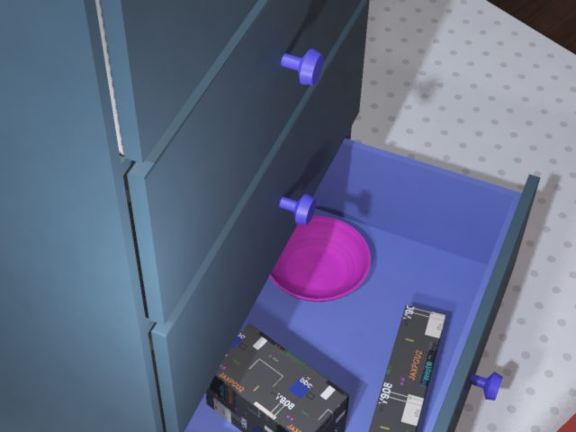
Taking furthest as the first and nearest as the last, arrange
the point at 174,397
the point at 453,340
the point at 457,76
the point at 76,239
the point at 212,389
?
1. the point at 457,76
2. the point at 453,340
3. the point at 212,389
4. the point at 174,397
5. the point at 76,239

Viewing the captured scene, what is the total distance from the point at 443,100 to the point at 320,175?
1.313 ft

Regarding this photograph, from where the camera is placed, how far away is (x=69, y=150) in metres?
0.601

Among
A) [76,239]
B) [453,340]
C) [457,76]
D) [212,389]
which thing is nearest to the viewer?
[76,239]

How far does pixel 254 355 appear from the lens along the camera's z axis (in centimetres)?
102.3

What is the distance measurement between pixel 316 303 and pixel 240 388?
0.183 m

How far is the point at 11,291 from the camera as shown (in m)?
0.758

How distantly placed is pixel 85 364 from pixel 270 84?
9.96 inches

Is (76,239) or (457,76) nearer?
(76,239)

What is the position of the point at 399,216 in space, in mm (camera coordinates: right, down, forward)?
(126, 1, 1189)

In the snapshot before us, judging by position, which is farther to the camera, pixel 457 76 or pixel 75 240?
pixel 457 76

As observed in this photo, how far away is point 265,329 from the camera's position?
1128 millimetres

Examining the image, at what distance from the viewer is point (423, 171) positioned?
1.121 m

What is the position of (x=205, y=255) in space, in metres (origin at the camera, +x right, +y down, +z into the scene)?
(-0.060, 0.029, 0.771)

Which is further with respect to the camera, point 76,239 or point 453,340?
point 453,340

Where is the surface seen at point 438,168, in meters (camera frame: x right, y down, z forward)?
(0.160, -0.050, 1.117)

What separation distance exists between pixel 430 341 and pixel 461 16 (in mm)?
592

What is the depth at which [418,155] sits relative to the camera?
131.4 centimetres

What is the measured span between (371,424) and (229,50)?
46.2 cm

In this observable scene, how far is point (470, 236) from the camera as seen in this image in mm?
1165

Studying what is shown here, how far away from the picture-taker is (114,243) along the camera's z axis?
0.654 m

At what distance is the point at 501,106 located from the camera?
4.504 feet

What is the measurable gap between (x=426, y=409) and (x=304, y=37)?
431 millimetres
